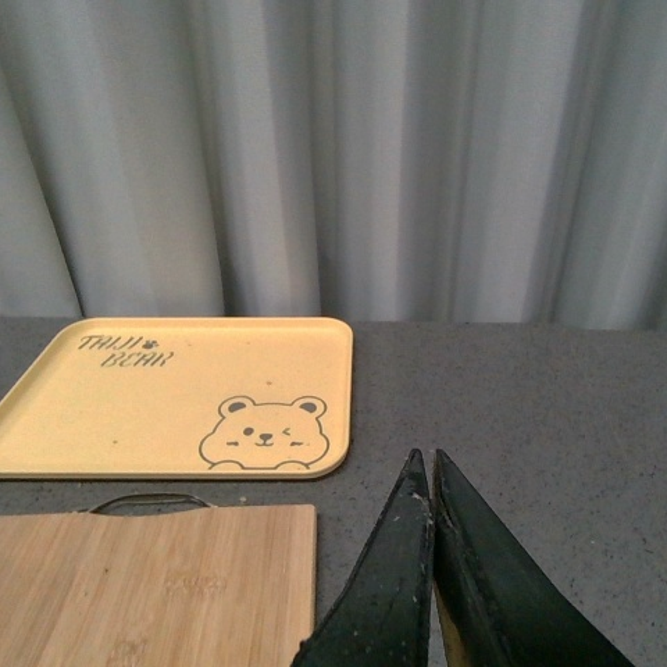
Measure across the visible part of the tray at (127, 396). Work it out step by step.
True size ≈ 31.0 cm
Edges: (4, 398), (349, 398)
Apparent size = 349 − 4 = 345 px
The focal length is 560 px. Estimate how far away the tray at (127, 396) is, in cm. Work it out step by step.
Distance from the camera = focal length × true size ÷ apparent size = 560 × 31.0 ÷ 345 = 50.3 cm
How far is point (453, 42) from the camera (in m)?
0.514
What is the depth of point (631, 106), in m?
0.531
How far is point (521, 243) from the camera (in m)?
0.587
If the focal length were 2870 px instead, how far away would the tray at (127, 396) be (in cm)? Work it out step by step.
Distance from the camera = focal length × true size ÷ apparent size = 2870 × 31.0 ÷ 345 = 257.9 cm
